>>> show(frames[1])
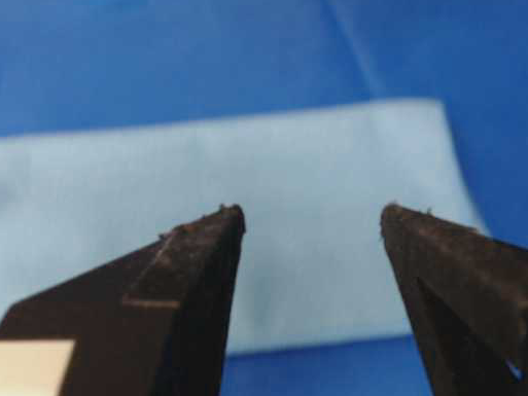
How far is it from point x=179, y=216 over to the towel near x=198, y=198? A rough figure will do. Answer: 2 cm
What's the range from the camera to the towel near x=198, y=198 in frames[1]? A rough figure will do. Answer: 38 cm
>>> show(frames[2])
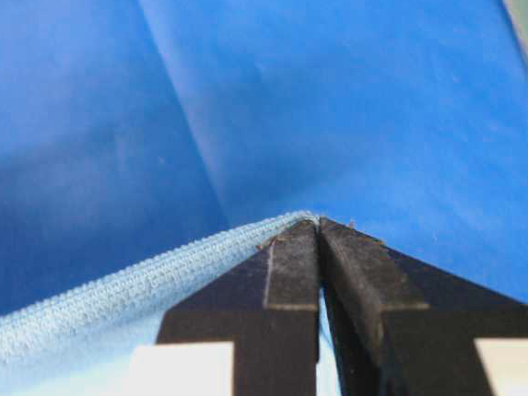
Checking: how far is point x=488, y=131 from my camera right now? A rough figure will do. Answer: 30 cm
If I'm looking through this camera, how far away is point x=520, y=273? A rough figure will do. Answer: 28 cm
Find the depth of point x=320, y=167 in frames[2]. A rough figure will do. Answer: 28 cm
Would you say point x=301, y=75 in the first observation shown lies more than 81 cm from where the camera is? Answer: no
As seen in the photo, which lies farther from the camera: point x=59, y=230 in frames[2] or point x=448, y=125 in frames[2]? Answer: point x=448, y=125 in frames[2]
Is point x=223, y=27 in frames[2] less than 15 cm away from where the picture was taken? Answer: no
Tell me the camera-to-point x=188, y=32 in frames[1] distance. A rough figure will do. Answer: 47 cm
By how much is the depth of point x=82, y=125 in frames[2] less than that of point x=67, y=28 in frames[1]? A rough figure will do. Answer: 21 cm
